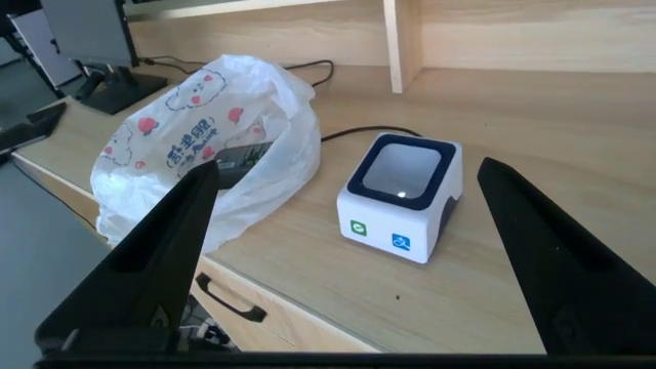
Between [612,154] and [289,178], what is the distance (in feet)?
1.146

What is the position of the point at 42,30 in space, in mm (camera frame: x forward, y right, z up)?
(1178, -1001, 547)

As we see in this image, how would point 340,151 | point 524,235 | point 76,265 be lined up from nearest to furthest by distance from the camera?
point 524,235 < point 340,151 < point 76,265

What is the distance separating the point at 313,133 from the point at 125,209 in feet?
0.750

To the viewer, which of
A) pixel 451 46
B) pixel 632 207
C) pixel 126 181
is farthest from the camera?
pixel 451 46

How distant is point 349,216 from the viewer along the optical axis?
12.68 inches

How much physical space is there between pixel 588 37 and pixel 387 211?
1.320 ft

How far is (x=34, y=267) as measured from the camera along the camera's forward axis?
1.767 metres

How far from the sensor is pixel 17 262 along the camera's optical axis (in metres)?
1.765

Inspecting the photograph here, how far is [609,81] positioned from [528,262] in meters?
0.506

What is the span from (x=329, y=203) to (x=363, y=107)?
0.736 ft

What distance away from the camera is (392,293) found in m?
0.296

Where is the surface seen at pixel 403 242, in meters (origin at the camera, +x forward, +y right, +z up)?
(0.299, 0.067, -0.050)

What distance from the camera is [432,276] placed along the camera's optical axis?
0.300m

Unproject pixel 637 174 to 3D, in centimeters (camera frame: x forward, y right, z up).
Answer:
(33.2, 30.4, 1.1)

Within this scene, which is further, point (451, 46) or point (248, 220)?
point (451, 46)

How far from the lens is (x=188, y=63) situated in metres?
0.970

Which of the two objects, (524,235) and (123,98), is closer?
(524,235)

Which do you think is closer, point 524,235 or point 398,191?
point 524,235

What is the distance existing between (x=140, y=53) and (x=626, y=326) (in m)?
1.326

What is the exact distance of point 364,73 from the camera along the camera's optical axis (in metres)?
0.647

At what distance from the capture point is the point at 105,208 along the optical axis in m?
0.397

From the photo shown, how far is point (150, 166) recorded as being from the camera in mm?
500
